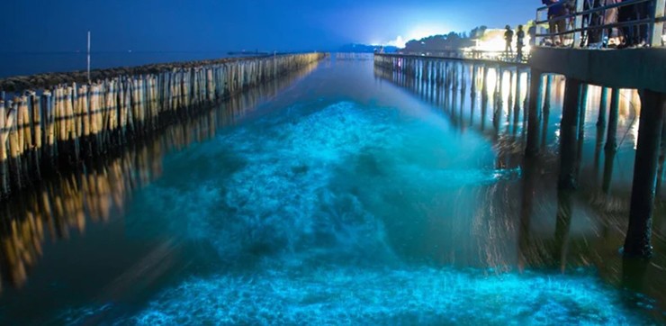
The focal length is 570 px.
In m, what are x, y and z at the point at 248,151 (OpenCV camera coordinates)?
(-2.26, -0.30, 15.38)

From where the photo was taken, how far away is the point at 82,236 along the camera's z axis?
8.45 meters

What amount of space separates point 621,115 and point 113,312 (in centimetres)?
1768

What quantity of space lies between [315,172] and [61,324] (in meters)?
7.58

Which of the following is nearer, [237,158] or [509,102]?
[237,158]

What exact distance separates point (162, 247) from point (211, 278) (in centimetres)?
149

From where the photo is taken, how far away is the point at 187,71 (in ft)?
73.3

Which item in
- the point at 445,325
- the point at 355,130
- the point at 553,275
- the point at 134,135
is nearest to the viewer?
the point at 445,325

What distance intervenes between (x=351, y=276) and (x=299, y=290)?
715 mm

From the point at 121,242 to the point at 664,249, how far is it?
284 inches

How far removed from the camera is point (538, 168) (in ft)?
38.6

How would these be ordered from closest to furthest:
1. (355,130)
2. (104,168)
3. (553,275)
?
1. (553,275)
2. (104,168)
3. (355,130)

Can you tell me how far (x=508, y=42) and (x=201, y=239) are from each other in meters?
22.4

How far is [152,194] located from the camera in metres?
10.9

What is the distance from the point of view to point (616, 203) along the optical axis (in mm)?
9211

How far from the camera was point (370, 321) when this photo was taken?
5.62m

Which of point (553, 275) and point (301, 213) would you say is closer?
point (553, 275)

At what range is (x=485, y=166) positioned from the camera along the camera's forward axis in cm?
1256

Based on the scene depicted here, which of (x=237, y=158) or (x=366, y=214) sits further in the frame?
(x=237, y=158)

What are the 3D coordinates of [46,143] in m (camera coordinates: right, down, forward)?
(-5.75, -0.39, 11.49)

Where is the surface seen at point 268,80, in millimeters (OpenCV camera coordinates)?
(-5019, -6422, 44656)

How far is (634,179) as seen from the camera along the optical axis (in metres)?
6.71

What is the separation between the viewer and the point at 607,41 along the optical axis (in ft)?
31.7
